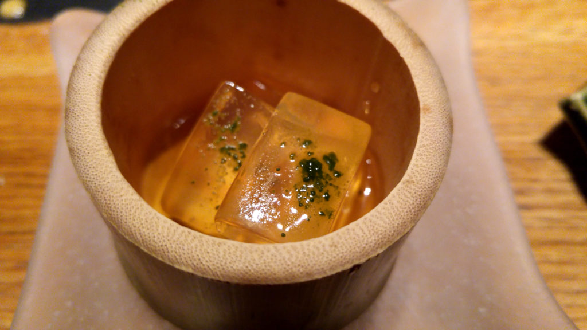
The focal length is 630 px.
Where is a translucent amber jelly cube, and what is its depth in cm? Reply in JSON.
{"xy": [294, 173], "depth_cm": 12.3}
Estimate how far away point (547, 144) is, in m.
0.163
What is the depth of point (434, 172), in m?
0.107
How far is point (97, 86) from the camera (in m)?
0.112
